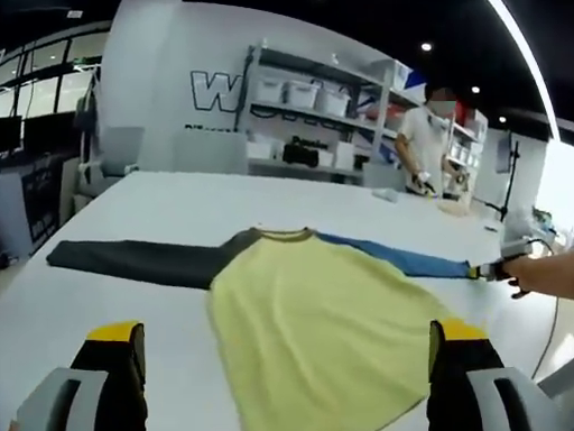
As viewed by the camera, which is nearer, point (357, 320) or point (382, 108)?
point (357, 320)

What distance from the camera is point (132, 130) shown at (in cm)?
174.7

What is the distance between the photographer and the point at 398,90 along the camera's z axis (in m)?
2.36

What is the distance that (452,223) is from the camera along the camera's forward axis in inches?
35.15

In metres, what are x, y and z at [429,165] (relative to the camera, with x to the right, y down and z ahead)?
(1.011, -0.358, 1.447)

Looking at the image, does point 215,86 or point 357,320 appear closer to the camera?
point 357,320

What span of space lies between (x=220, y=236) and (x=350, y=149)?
233.6 cm

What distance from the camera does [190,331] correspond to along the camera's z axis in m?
0.23

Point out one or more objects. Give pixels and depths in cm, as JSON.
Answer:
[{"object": "white table", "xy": [150, 192], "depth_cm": 66.0}, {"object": "shirt", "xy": [314, 310], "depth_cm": 29.4}]

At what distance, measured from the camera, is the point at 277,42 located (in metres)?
2.28

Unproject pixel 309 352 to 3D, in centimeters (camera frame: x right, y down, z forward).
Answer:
(2.4, 14.7, 22.5)

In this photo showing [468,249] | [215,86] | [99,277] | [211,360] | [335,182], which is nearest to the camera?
[211,360]

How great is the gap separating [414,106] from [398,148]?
1.71m

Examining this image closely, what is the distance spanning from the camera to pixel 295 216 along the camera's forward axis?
0.65 metres

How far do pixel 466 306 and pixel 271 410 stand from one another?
0.38 metres

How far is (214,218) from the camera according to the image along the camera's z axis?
21.60 inches

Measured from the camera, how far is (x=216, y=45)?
82.22 inches

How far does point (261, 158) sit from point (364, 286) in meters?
1.91
